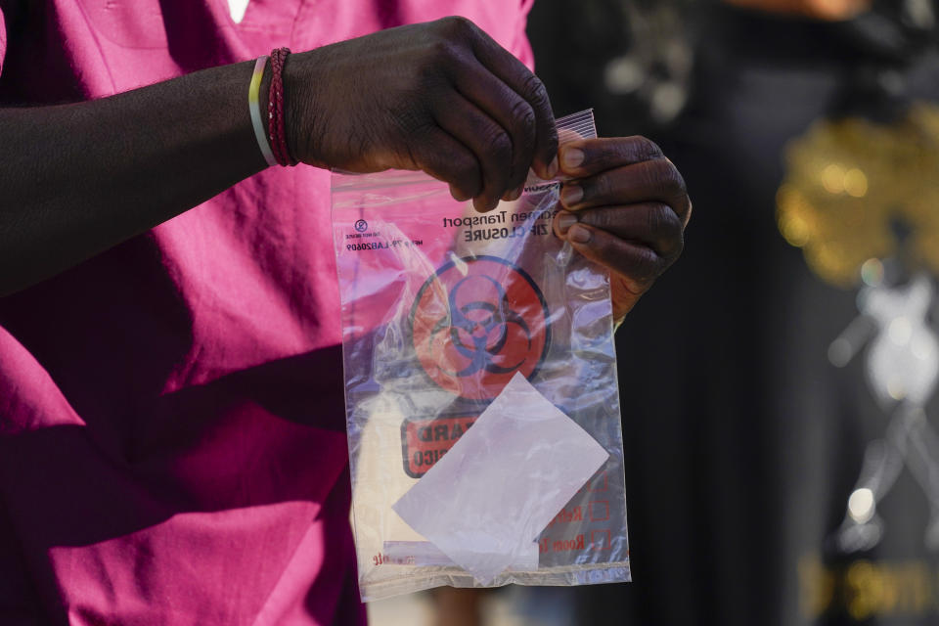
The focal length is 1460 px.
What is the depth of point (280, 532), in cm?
86.5
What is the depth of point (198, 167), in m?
0.71
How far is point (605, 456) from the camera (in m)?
0.80
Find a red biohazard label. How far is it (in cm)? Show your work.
Position in the image: (479, 326)
Edge pixels: (446, 389), (512, 264)
Apparent size = √((512 - 446)² + (389 - 264)²) = 141 px
Physical size ≈ 7.8 cm
Distance = focal length · physical size / apparent size = 1460 · 7.8 / 141 = 80.8 cm
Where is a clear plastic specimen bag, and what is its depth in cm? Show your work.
Position in the image: (477, 389)
Edge pixels: (438, 182), (513, 581)
Apparent size = √((513 - 438)² + (581 - 182)²) = 406 px
Physical size ≈ 22.4 cm
Distance = focal length · physical size / apparent size = 1460 · 22.4 / 406 = 80.6 cm
